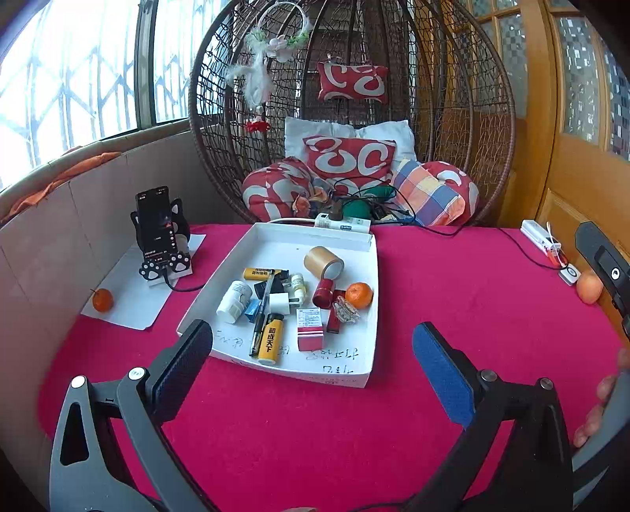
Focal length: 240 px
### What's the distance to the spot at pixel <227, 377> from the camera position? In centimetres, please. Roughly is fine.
27 cm.

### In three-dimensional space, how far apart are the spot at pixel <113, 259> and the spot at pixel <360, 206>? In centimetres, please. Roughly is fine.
67 cm.

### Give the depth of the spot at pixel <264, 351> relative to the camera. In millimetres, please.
288 mm.

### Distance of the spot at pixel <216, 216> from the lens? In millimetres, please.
977 mm.

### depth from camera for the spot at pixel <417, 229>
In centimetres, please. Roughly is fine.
57 cm.

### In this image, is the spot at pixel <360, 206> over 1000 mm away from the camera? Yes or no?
No.

